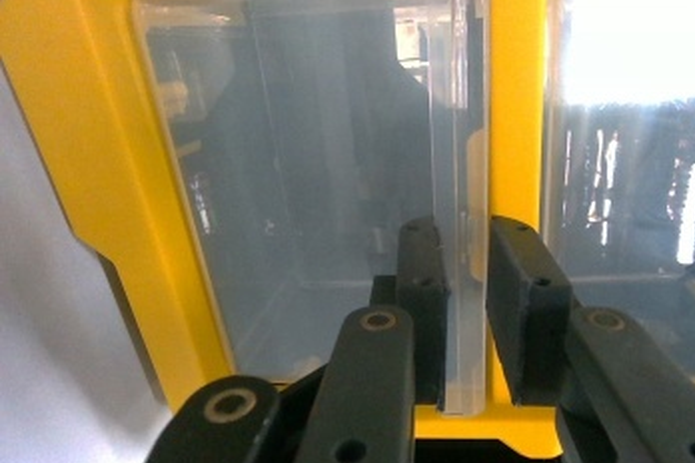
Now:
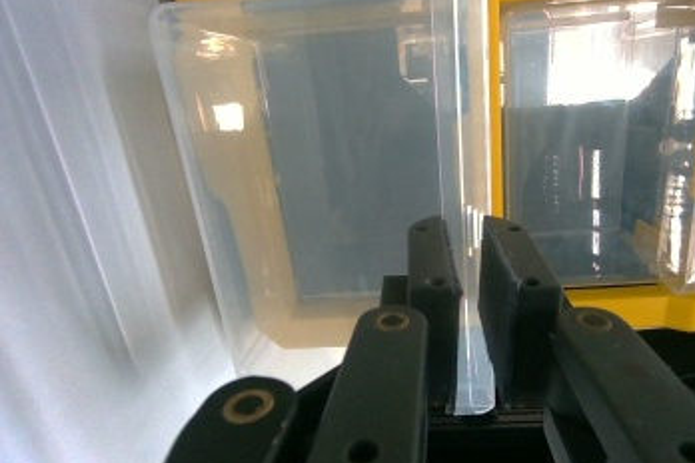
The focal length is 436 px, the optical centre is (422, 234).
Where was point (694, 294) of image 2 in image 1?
out of view
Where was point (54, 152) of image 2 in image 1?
out of view
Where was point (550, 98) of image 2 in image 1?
[623, 105]
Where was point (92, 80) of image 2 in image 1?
out of view
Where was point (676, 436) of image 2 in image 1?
on the gripper
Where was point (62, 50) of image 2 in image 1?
out of view
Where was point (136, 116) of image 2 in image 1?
out of view
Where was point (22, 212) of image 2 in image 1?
out of view
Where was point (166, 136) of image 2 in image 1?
out of view
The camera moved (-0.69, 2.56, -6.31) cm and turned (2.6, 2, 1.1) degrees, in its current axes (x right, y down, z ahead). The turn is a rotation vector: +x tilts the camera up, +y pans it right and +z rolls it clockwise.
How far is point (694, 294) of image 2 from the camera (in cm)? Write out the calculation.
In image 1: out of view, so can't triangulate
Depth by eye ≈ 18.5 cm
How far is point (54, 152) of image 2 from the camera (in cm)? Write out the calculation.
In image 1: out of view, so can't triangulate
Depth by eye ≈ 8.7 cm
